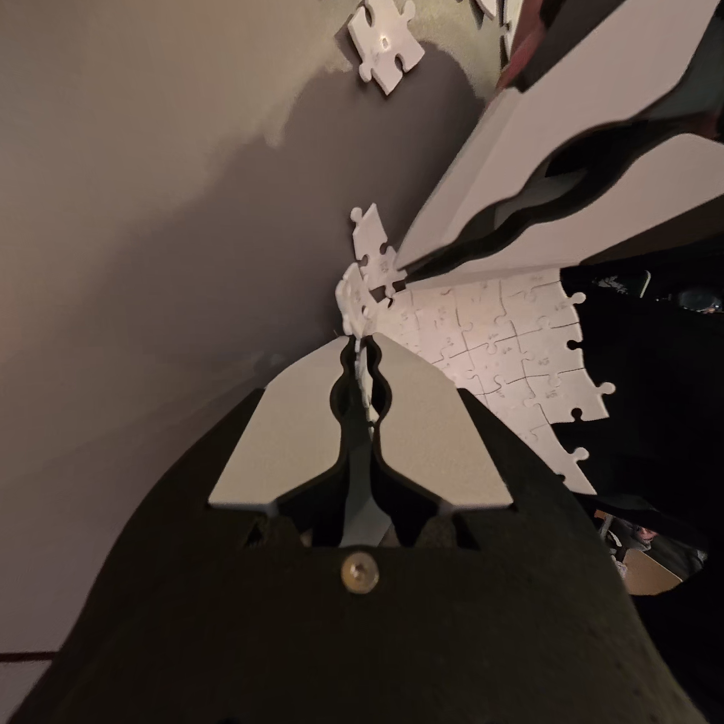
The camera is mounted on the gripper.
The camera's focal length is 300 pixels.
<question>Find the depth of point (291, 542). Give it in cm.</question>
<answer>Around 5.6 centimetres</answer>
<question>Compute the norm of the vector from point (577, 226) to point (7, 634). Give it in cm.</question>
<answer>Around 22.3 centimetres</answer>
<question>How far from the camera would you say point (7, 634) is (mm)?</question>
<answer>Around 93 millimetres</answer>
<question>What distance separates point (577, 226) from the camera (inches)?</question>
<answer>Around 4.1 inches</answer>
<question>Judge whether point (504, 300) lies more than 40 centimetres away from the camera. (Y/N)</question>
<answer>N</answer>
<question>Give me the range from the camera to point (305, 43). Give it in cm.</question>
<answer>Around 10.5 centimetres</answer>
